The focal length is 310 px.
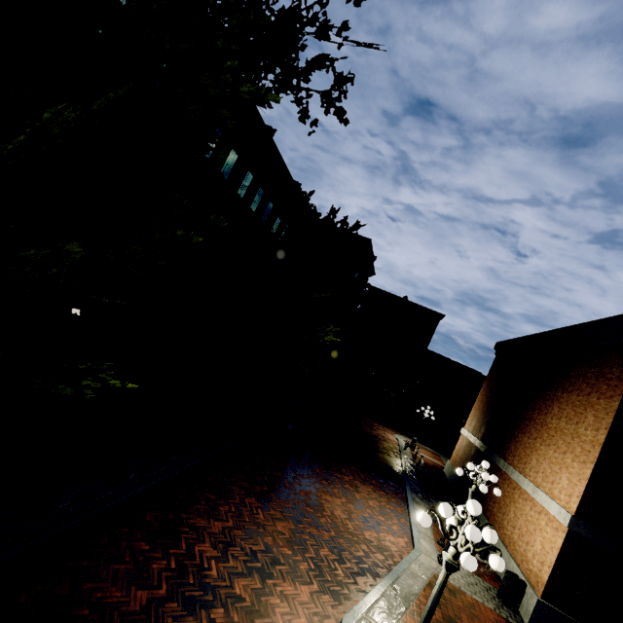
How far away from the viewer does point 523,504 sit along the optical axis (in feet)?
40.1

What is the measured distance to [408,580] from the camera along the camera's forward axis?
878 cm

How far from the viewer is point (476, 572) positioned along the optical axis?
1099 centimetres

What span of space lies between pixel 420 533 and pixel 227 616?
882 cm

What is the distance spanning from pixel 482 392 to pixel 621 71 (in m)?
111

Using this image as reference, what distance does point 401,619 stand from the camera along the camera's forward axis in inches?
289

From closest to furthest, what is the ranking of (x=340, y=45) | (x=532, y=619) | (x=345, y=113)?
(x=340, y=45) < (x=345, y=113) < (x=532, y=619)

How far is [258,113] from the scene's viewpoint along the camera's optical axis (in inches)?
575

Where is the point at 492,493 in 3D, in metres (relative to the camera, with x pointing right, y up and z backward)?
(8.68, -8.73, -14.98)

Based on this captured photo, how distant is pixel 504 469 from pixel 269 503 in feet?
38.0

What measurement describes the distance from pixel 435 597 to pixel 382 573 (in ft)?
13.7

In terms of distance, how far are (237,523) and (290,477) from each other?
12.8 feet

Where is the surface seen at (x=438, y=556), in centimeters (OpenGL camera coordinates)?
(433, -834, -1061)

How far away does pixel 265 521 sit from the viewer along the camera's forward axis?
28.4ft

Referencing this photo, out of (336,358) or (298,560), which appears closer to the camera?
(298,560)

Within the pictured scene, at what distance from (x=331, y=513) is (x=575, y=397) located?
10236 mm

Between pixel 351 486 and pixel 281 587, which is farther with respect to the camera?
pixel 351 486

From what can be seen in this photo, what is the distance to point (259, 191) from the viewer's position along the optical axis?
18500mm

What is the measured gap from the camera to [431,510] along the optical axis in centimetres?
568

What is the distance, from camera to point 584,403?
447 inches

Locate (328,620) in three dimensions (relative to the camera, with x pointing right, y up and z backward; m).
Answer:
(0.36, -6.48, -6.54)

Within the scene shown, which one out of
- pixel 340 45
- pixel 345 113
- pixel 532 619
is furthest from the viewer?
pixel 532 619

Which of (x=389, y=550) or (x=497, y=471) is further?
(x=497, y=471)
